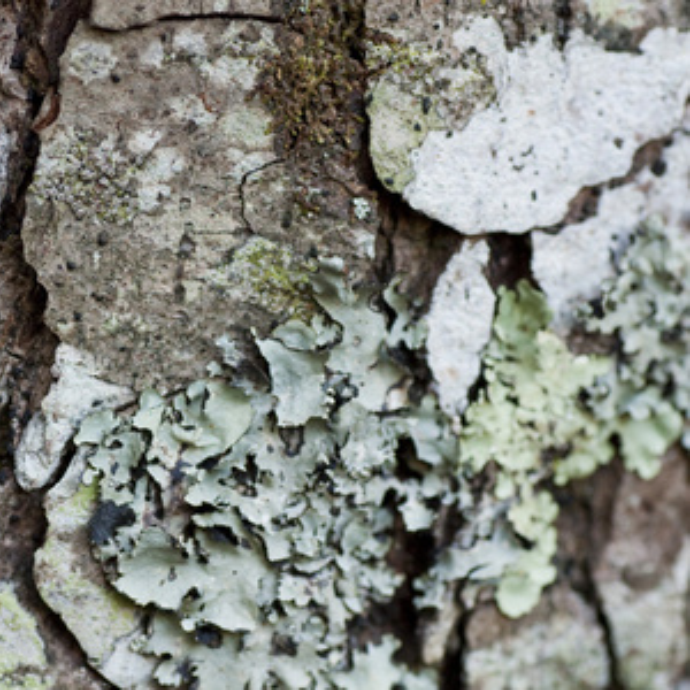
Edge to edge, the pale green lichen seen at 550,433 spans 1.1 in.
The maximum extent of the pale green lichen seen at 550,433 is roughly 2.1 in.
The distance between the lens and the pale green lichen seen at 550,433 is 8.0 in.
